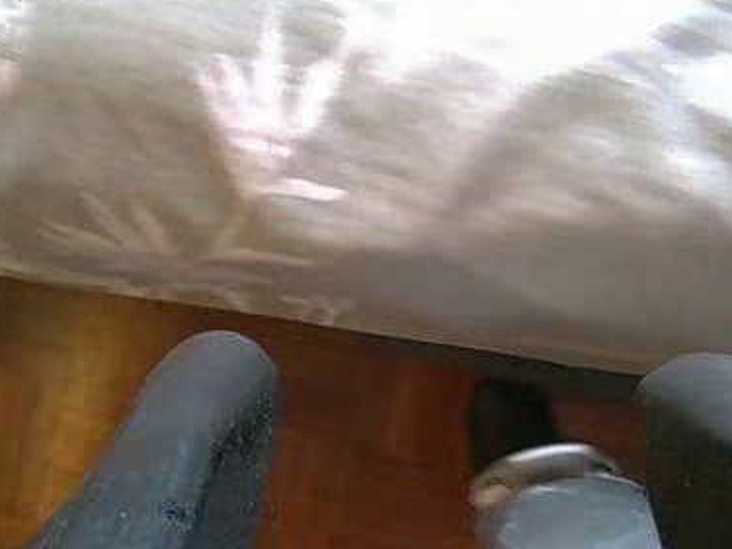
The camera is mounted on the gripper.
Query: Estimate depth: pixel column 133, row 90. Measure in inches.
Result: 10.1
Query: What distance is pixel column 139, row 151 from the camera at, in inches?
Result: 10.5
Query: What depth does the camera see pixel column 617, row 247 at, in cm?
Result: 24.5
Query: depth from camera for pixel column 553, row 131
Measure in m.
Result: 0.235
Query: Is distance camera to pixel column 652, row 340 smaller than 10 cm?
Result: no
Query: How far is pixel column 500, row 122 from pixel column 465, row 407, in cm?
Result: 47.4
